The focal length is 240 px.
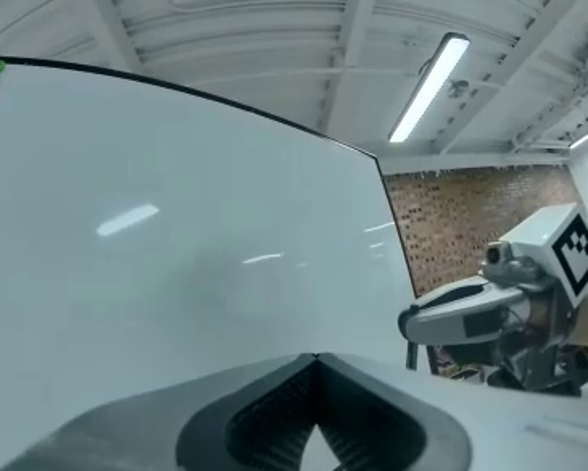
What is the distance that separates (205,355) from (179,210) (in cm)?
23.0

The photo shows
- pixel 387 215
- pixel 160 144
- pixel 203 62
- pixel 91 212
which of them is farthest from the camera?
pixel 203 62

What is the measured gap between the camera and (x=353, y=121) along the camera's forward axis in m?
2.310

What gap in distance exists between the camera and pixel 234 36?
131.0 centimetres

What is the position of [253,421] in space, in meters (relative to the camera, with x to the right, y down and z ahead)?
(-0.013, 0.057, 0.064)

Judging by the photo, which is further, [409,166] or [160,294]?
[409,166]

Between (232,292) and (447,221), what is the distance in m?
2.781

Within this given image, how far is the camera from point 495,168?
8.694 ft

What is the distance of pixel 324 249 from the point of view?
0.547m

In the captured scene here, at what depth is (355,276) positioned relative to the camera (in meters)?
0.584

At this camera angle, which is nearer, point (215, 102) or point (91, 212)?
point (91, 212)

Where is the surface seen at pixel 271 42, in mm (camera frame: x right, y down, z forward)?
(-167, -1325, 1404)

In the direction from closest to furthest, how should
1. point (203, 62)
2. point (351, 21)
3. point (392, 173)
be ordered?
point (351, 21) → point (203, 62) → point (392, 173)

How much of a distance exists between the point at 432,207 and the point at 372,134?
1072 millimetres

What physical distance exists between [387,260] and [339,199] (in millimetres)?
237

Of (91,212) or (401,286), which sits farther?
(401,286)

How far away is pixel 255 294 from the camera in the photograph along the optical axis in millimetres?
418

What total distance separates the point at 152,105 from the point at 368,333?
0.671 metres

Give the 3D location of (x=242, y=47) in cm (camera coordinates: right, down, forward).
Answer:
(-36.7, -129.0, 140.6)

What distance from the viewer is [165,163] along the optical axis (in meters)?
0.376

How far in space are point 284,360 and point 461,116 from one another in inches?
121.72

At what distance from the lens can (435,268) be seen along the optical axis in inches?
94.01

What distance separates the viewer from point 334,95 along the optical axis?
1.865 m
